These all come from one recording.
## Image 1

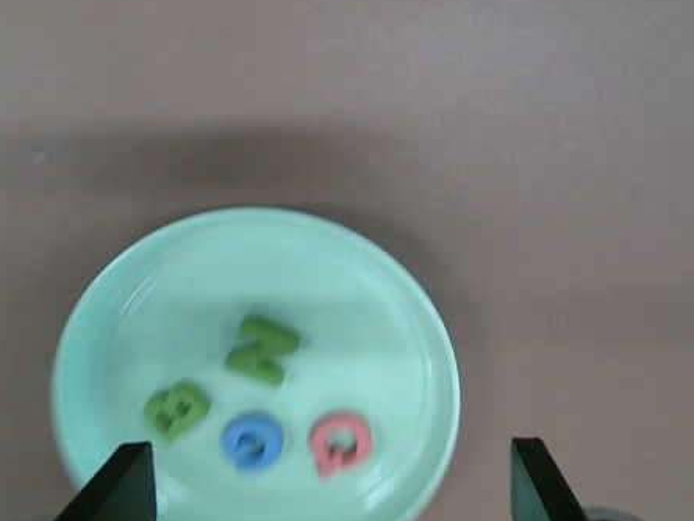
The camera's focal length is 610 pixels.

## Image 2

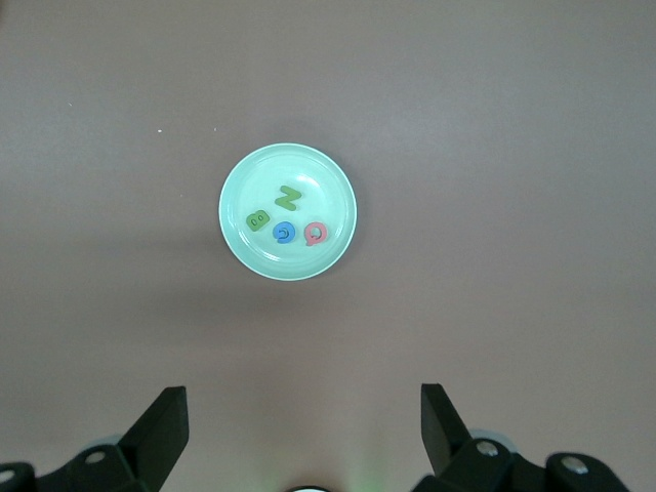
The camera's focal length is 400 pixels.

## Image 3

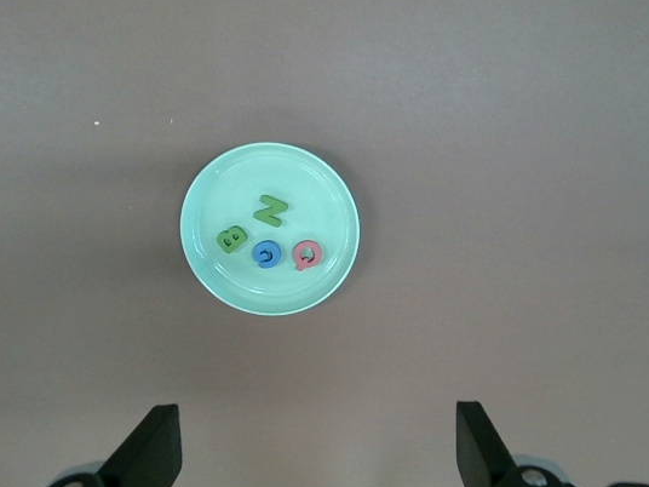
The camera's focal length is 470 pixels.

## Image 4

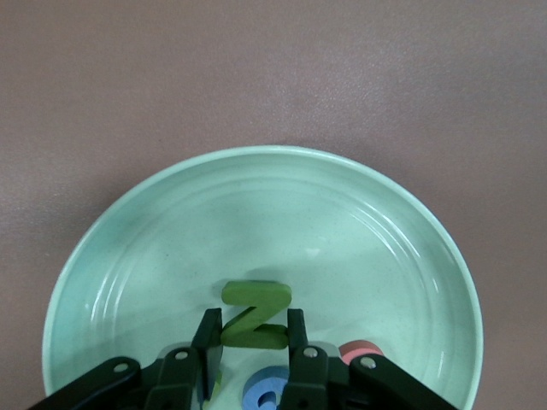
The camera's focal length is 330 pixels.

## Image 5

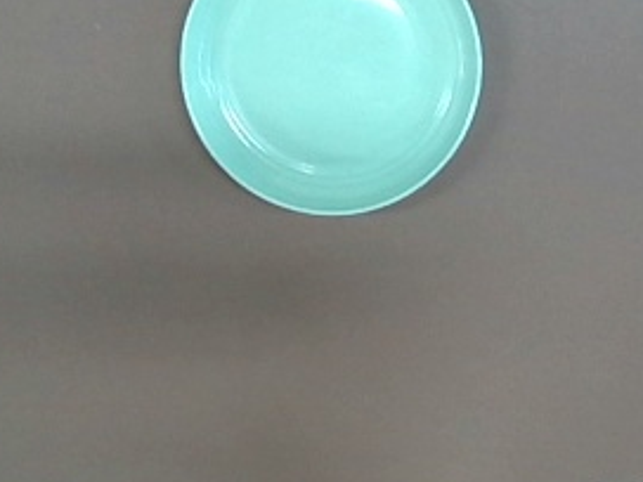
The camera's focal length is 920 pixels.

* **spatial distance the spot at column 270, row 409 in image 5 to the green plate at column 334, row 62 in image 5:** 26 cm
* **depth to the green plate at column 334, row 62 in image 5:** 61 cm
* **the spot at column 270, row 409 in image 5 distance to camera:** 69 cm
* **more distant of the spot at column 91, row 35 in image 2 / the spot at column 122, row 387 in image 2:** The spot at column 122, row 387 in image 2
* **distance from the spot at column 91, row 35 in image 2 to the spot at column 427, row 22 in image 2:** 47 cm
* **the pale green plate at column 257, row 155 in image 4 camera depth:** 14 cm
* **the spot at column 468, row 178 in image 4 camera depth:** 16 cm
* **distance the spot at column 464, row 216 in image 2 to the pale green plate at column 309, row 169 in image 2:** 24 cm
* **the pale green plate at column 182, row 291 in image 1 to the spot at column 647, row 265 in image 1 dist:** 24 cm
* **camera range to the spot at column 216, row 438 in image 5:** 70 cm
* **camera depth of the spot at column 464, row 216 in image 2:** 59 cm
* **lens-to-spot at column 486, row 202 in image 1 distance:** 30 cm
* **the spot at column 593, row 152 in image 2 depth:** 57 cm
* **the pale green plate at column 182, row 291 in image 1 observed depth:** 31 cm
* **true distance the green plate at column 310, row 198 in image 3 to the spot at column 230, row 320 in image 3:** 18 cm
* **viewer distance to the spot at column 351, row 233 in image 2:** 57 cm
